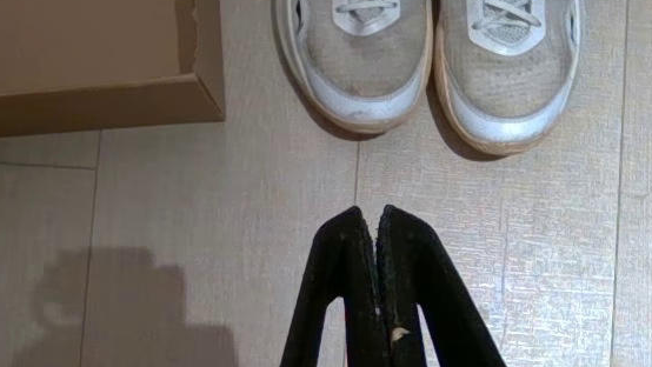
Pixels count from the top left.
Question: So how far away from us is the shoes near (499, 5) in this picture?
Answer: ~55.0 centimetres

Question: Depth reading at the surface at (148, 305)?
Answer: ~58.7 centimetres

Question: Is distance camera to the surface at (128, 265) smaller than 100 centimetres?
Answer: Yes

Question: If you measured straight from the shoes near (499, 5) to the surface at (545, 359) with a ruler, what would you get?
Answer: ~26.5 centimetres

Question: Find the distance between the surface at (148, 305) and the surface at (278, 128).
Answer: ~17.2 centimetres

